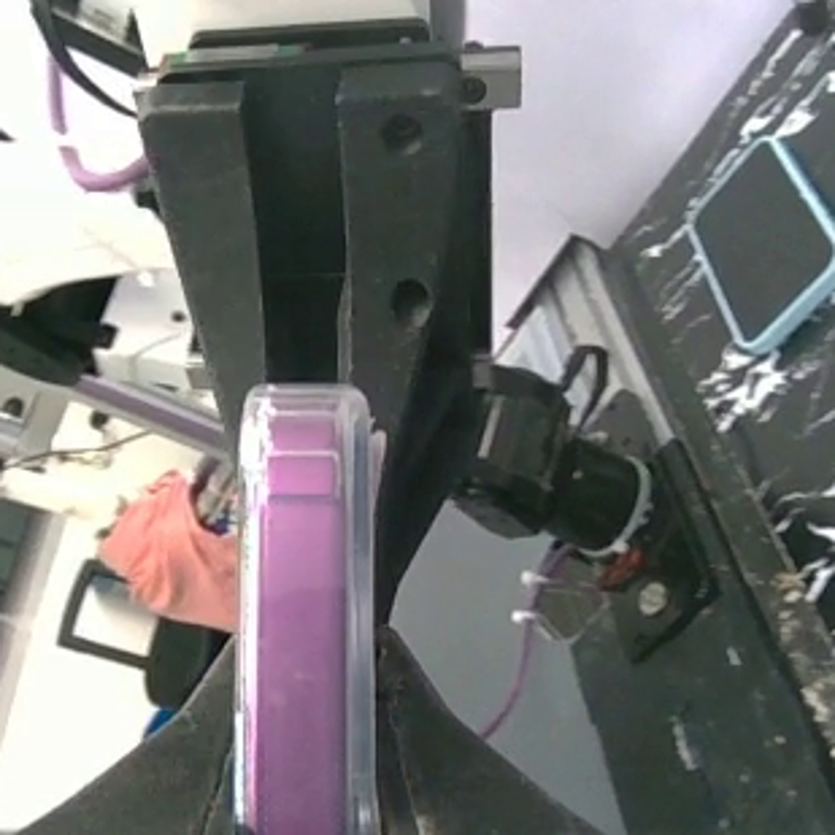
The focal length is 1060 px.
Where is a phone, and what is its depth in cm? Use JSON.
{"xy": [774, 249], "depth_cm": 60.7}
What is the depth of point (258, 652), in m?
0.09
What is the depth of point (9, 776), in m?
2.48
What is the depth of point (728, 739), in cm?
51.6
